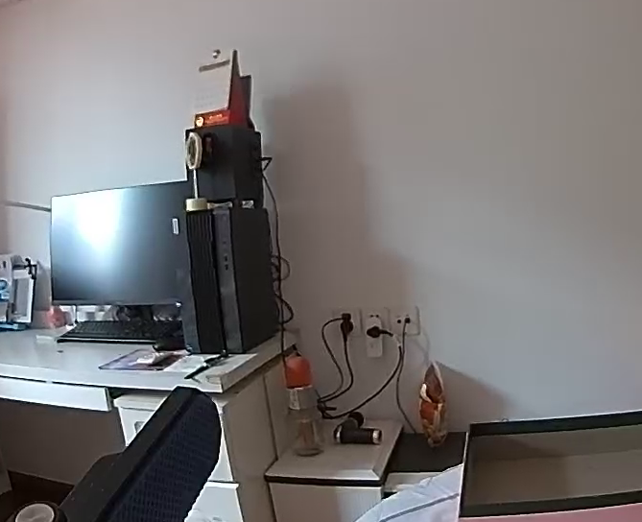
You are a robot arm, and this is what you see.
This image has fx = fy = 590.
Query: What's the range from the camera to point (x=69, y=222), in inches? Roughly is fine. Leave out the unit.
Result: 71
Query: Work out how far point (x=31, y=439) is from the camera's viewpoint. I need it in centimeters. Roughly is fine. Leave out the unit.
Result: 215
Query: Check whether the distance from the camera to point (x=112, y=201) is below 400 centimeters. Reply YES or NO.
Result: YES.
